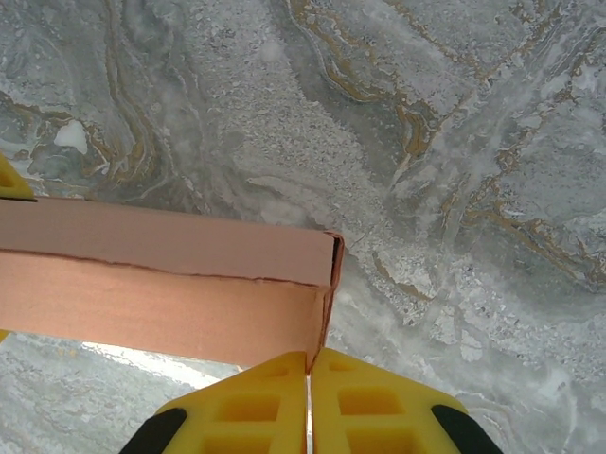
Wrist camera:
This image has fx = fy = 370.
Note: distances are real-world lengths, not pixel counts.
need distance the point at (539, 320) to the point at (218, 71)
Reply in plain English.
About 8.8in apart.

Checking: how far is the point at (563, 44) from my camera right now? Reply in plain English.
7.7in.

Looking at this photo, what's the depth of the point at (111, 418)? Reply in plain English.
8.4in from the camera.

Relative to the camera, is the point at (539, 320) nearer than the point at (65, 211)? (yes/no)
no

